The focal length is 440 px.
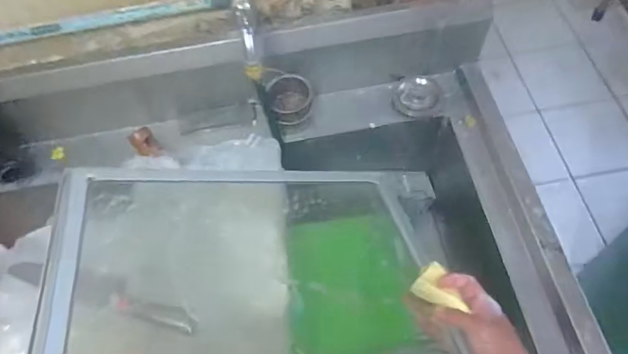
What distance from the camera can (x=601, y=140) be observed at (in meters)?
1.530

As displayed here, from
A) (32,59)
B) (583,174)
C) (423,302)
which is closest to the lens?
(423,302)

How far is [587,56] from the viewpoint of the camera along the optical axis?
5.327ft

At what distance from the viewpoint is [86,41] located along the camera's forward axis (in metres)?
0.657

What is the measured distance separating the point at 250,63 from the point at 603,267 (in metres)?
1.133

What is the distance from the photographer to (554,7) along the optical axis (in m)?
1.775

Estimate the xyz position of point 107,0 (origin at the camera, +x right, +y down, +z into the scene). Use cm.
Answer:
(-27.8, -23.6, 59.8)

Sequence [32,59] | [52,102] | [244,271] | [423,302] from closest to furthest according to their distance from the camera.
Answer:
[423,302] < [244,271] < [32,59] < [52,102]

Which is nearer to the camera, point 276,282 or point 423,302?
point 423,302

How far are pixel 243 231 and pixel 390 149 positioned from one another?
1.531 ft

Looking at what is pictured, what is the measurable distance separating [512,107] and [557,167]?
26.3 cm

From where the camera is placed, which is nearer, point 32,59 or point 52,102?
point 32,59

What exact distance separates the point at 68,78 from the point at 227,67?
0.260 metres

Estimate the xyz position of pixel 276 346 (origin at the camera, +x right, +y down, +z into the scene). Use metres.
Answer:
(-0.048, 0.214, 0.562)

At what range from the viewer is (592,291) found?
1244 mm

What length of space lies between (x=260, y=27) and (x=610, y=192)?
1327mm

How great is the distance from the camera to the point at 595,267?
1233 millimetres

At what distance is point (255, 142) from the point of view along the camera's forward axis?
705mm

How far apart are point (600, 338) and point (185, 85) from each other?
705 millimetres

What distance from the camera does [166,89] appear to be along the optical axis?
30.33 inches

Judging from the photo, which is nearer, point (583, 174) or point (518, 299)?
point (518, 299)

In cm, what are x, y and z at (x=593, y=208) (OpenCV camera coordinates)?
(89.5, 9.9, 142.5)

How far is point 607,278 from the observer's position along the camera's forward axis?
1189mm
